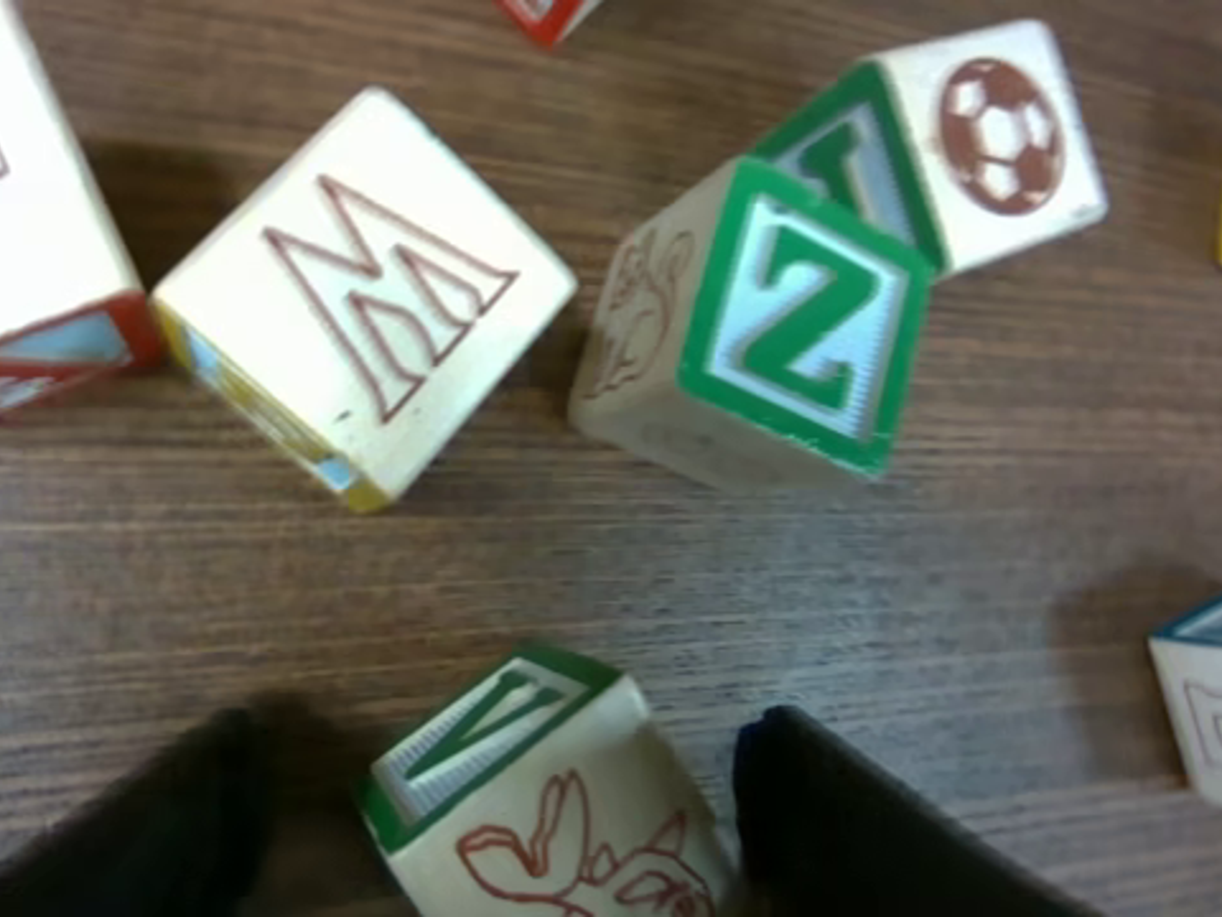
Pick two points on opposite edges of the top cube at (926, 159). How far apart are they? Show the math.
Real span ~ 3.1 cm
Endpoints: (890, 51), (963, 270)
Span in pixels = sqrt((963 - 890)**2 + (270 - 51)**2) = 231 px
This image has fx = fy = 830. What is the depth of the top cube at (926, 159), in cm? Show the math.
Depth = focal length * real span / span in pixels = 830 * 3.1 / 231 = 11.1 cm
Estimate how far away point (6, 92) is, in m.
0.076
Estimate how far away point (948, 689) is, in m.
0.141
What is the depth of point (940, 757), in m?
0.140
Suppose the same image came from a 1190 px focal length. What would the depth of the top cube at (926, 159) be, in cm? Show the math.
Depth = focal length * real span / span in pixels = 1190 * 3.1 / 231 = 16.0 cm
